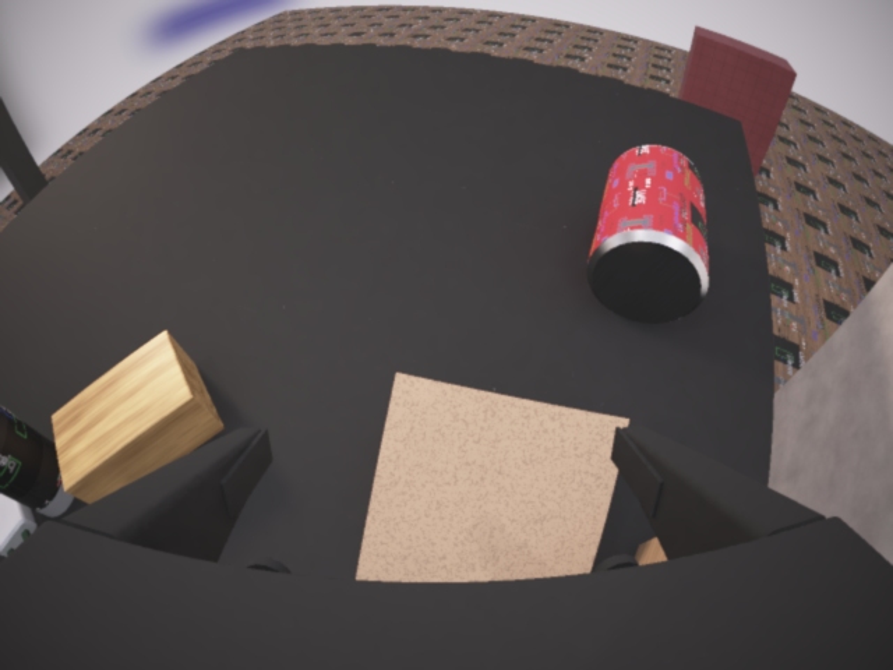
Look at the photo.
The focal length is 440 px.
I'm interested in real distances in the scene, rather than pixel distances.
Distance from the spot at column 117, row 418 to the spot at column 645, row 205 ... 0.318 metres
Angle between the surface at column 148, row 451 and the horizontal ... 90°
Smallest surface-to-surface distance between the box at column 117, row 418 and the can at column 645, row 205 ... 0.232 metres
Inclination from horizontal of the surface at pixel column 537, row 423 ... 29°
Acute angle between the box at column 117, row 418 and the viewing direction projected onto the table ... 53°
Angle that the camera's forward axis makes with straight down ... 36°
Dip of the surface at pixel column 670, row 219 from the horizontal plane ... 3°
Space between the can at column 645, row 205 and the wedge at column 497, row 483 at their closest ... 0.095 metres
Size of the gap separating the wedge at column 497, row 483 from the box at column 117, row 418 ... 0.103 metres
